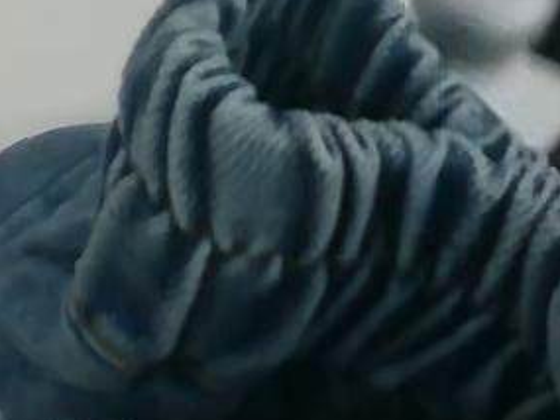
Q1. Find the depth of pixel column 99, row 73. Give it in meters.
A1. About 0.399 meters.

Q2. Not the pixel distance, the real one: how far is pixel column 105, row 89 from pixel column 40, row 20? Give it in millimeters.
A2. About 31 millimeters.

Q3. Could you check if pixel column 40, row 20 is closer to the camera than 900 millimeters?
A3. Yep.

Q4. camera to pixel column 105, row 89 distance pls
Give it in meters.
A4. About 0.398 meters.

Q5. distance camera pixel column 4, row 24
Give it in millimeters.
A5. About 397 millimeters.

